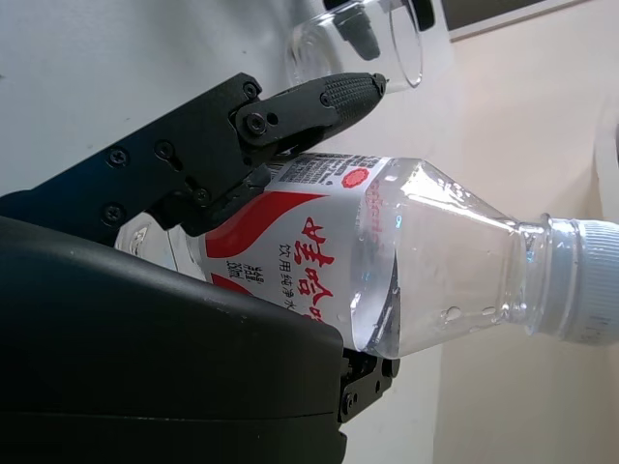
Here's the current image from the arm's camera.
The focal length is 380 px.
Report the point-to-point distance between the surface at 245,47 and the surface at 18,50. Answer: 12.6 centimetres.
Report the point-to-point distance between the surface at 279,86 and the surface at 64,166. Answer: 15.5 centimetres.
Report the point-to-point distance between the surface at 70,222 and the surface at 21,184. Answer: 9.2 centimetres.
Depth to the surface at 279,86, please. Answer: 26.1 centimetres.
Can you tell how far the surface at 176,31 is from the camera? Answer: 19.0 centimetres.
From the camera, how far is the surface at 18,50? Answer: 13.5 centimetres.
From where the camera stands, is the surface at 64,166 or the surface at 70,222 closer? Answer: The surface at 70,222.
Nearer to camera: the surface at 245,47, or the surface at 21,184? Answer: The surface at 21,184.
